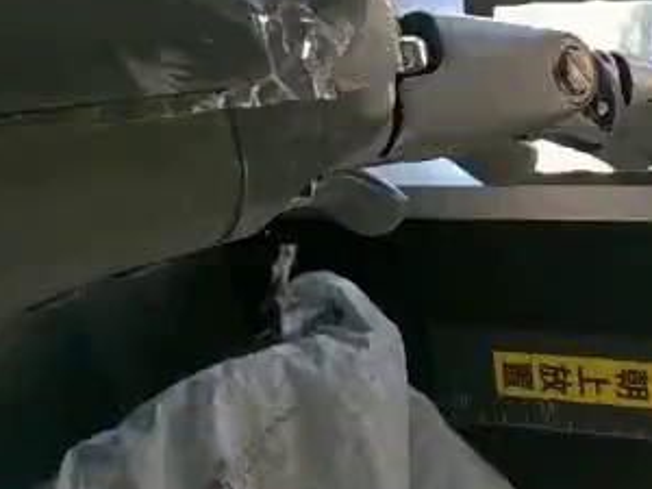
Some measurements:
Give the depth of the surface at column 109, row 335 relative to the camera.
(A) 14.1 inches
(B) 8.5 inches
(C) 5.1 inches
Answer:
A
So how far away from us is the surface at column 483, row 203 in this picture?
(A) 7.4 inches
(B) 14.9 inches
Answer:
B
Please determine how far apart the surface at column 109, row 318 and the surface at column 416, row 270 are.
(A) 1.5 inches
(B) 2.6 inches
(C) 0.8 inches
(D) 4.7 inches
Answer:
D
